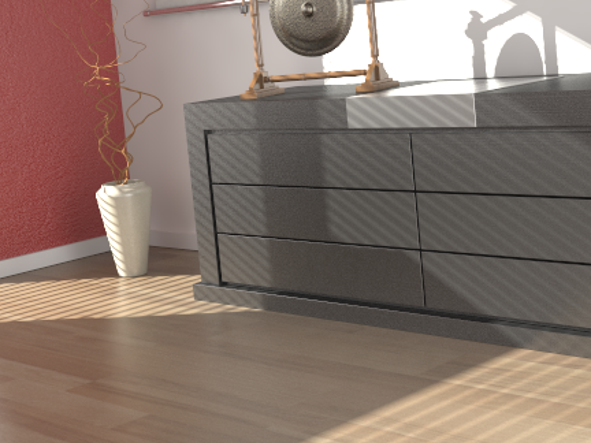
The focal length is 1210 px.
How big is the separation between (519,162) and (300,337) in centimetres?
75

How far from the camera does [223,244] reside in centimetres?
365

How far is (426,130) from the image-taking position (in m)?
3.08

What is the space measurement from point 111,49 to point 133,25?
15 centimetres

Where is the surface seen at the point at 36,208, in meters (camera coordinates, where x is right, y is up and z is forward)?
(-0.97, 0.05, 4.48)

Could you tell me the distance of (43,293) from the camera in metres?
4.04

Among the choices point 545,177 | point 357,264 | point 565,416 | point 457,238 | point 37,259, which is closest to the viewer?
point 565,416

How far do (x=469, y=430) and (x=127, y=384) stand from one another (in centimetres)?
88

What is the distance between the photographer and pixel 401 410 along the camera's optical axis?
2.58m

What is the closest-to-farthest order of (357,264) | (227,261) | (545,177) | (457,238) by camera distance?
(545,177) < (457,238) < (357,264) < (227,261)

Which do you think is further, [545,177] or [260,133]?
[260,133]

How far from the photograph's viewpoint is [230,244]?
3629mm

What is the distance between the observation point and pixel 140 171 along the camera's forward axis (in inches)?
187

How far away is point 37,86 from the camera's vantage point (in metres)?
4.46

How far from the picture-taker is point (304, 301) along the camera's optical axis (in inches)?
135

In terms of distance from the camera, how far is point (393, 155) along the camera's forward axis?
3144mm

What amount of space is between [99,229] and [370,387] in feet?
7.17

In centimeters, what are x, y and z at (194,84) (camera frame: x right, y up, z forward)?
(-37, 51, 444)

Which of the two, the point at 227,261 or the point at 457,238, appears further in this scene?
the point at 227,261

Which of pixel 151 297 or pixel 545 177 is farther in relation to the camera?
pixel 151 297

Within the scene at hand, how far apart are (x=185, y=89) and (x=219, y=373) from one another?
1.77m

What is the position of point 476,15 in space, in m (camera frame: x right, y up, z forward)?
(0.52, 0.60, 3.56)

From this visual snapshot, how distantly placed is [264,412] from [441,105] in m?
0.89
